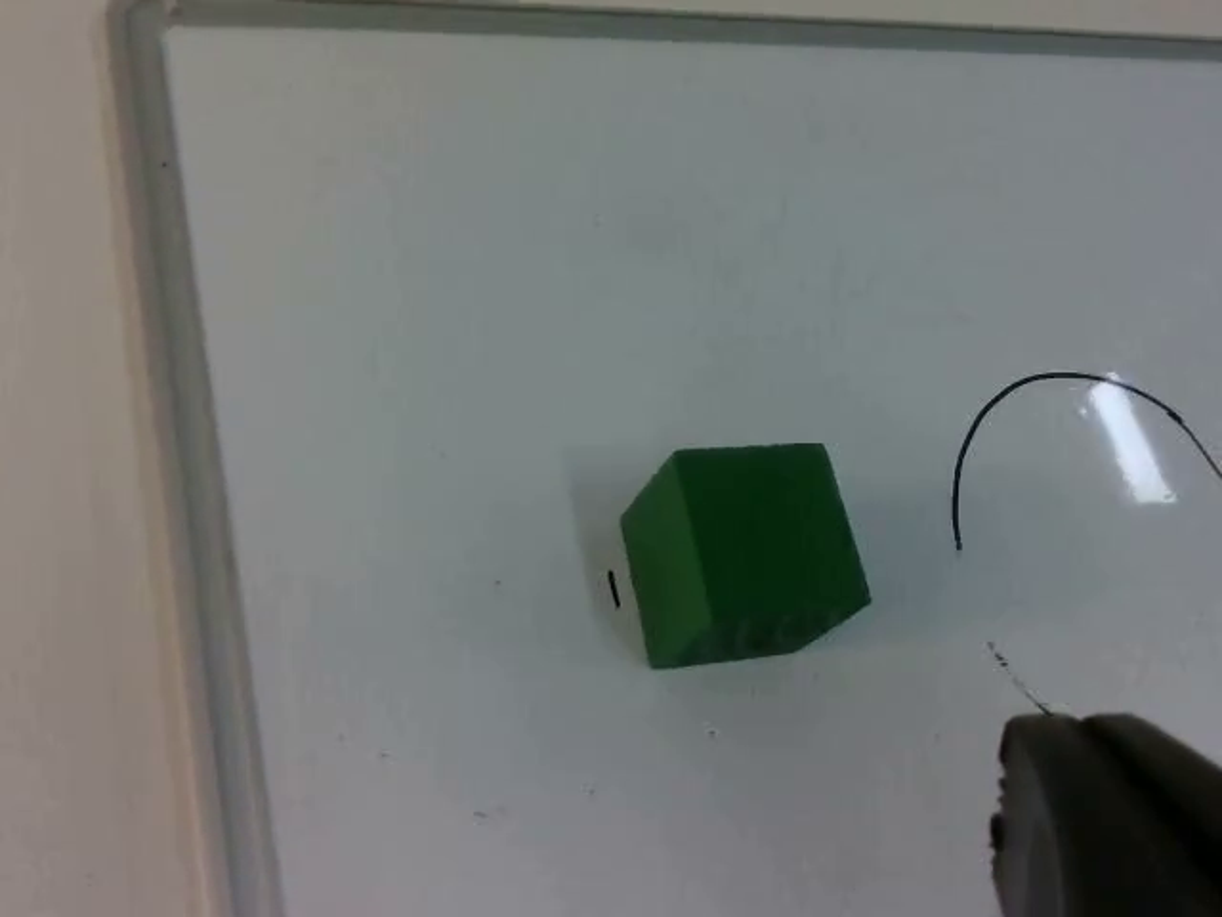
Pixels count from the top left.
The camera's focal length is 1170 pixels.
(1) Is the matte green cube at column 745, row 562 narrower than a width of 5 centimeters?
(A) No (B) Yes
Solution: A
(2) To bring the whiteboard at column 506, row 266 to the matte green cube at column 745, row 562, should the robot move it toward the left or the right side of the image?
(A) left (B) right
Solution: B
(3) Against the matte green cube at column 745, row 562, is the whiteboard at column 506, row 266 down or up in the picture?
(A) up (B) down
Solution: A
